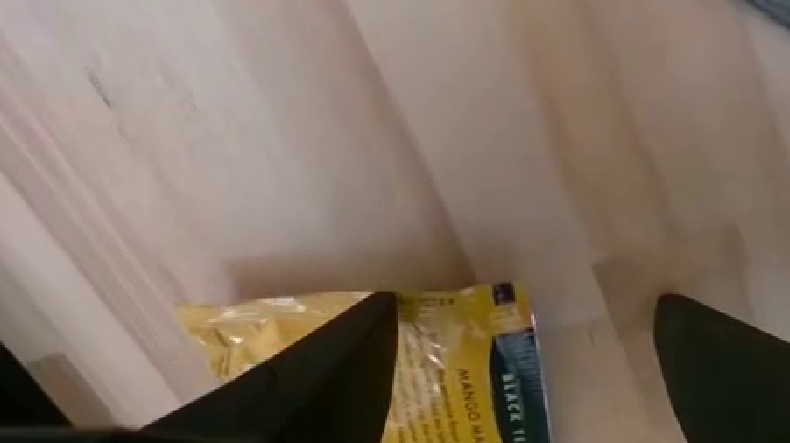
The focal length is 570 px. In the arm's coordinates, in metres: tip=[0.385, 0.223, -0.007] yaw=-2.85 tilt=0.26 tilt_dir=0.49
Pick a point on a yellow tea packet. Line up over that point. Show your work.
Yellow tea packet: pixel (442, 401)
Spot straight below the gripper: (531, 321)
Offset right in the image ≈ -0.017 m
Offset up in the image ≈ -0.020 m
Image right, in the arm's axes = (cos(yaw), sin(yaw)) = (cos(-2.85), sin(-2.85)) = (-0.958, -0.287)
Image up, in the arm's axes = (-sin(yaw), cos(yaw)) = (0.287, -0.958)
Move = offset right · image right + offset up · image up = -0.017 · (-0.958, -0.287) + (-0.020) · (0.287, -0.958) = (0.011, 0.024) m
Goal = tip + move = (0.385, 0.223) + (0.011, 0.024) = (0.396, 0.247) m
Length of the move = √(0.011² + 0.024²) = 0.026 m
Already lined up (within 0.02 m)? 0.026 ≥ 0.02, so no
